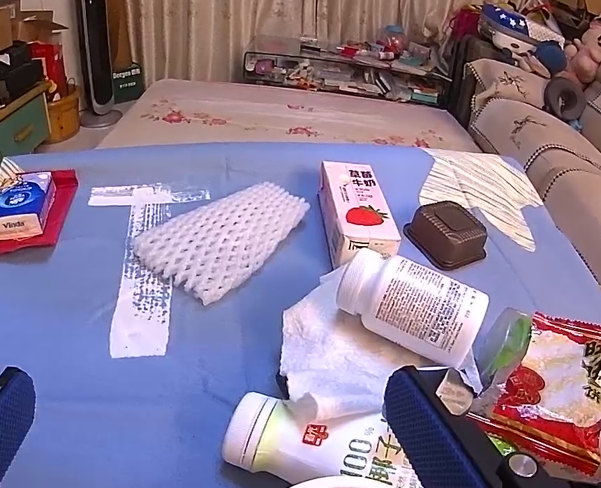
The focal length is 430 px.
Compute the depth of the spot at pixel x=142, y=387 in camera coordinates. In feet, please.
0.8 ft
What's the distance to the spot at pixel x=307, y=5 from the camera position in feet?
8.4 ft
So which is further, the spot at pixel x=452, y=320 or the spot at pixel x=162, y=102?
The spot at pixel x=162, y=102
Which one is more distant from the lens: the spot at pixel x=0, y=51 or the spot at pixel x=498, y=375?
The spot at pixel x=0, y=51
At what distance from the camera does the spot at pixel x=546, y=154 appear in feet?
4.8 ft
How far do you reckon the spot at pixel x=546, y=154 is from the spot at pixel x=0, y=51 in feet?
7.8 ft
Give me the direct distance from the spot at pixel x=162, y=102 to the spot at pixel x=452, y=320. In feet, please.
7.0 ft
I need the actual distance from the spot at pixel x=142, y=387 to the spot at pixel x=307, y=5, not the on-screen one. In feet, please.
9.4 ft
